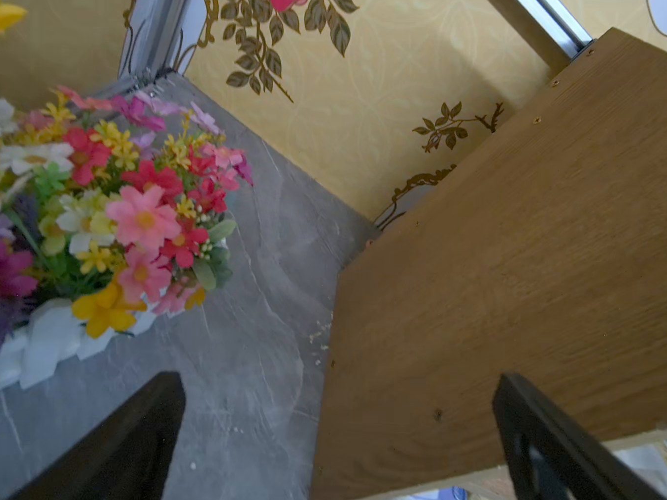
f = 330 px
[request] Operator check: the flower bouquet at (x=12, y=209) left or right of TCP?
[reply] left
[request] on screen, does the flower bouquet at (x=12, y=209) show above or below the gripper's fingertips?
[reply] above
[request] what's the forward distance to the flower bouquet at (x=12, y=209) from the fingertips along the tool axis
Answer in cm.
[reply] 7.1
